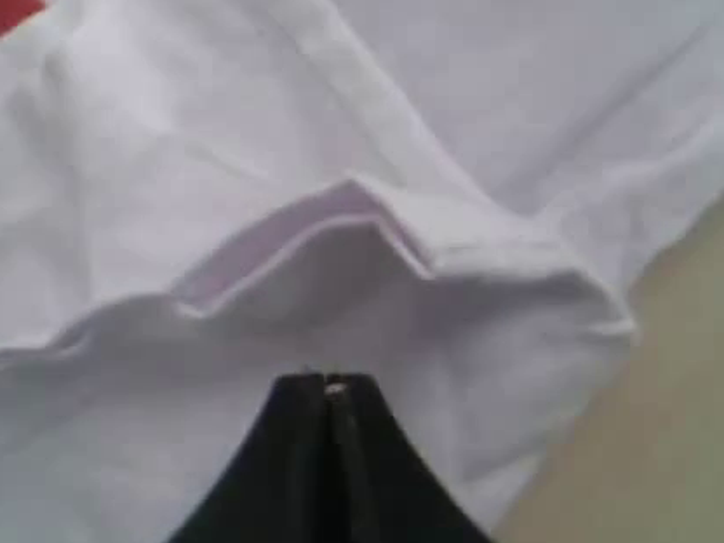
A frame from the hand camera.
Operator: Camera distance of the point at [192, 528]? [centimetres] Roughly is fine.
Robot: approximately 8 centimetres
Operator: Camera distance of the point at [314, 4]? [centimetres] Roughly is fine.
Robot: approximately 14 centimetres
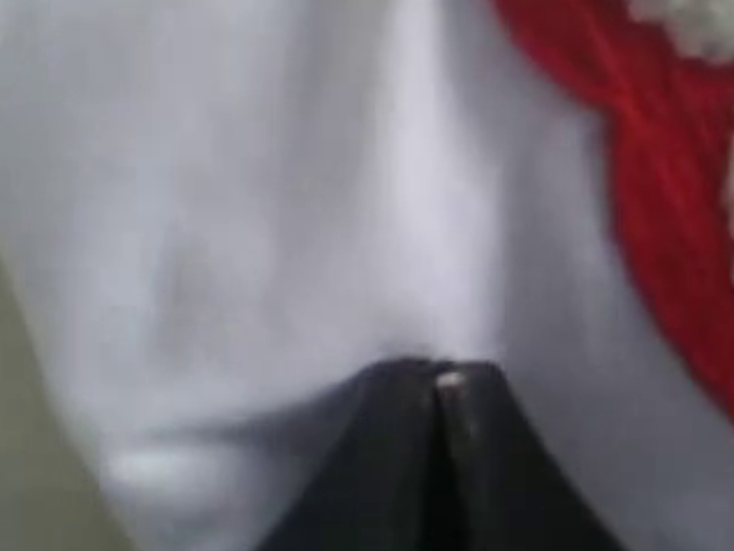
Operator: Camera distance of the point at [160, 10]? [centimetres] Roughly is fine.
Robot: approximately 13 centimetres
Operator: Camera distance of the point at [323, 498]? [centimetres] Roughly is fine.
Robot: approximately 9 centimetres
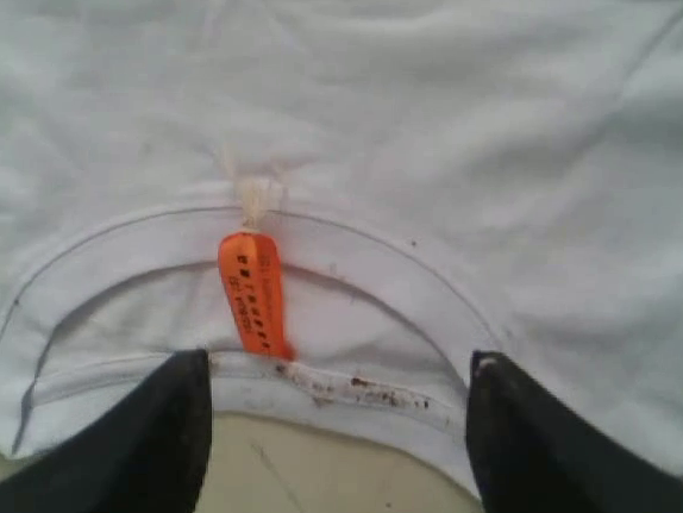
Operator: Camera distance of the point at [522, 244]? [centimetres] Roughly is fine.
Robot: approximately 20 centimetres
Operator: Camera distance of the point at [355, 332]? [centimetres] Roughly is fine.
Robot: approximately 22 centimetres
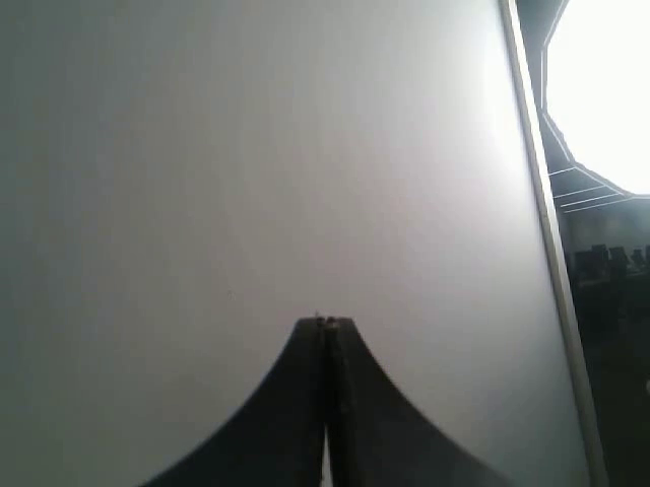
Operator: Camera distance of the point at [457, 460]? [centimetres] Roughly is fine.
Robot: approximately 7 centimetres
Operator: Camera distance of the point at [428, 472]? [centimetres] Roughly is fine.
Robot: approximately 6 centimetres
